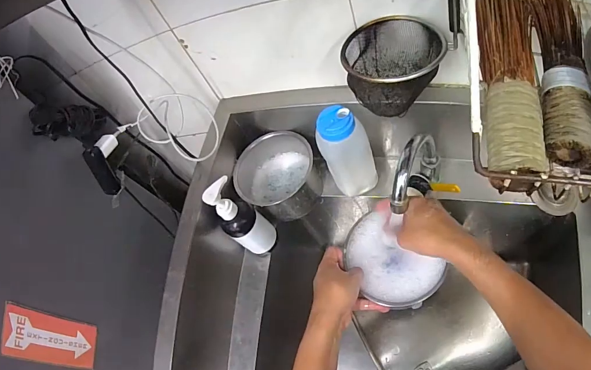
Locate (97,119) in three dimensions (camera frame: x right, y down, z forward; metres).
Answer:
(-0.416, -0.152, 0.653)

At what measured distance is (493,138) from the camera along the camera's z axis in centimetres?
24.3

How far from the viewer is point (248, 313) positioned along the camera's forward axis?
0.663 m

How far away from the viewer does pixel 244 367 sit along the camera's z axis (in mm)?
618

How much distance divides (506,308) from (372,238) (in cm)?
24.8

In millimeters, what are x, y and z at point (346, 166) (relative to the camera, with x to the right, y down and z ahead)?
(89, -32, 622)

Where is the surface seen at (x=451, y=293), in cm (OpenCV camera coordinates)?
(28.8, 19.9, 59.7)

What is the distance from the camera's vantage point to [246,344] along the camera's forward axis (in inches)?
25.13

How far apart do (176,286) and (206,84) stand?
1.235ft

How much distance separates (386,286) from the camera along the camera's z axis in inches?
18.84

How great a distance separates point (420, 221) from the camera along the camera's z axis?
415 millimetres

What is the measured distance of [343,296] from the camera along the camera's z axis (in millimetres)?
429

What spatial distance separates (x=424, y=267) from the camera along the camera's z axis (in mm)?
477

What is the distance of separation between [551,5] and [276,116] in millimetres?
572

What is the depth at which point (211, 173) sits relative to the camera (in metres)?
0.645
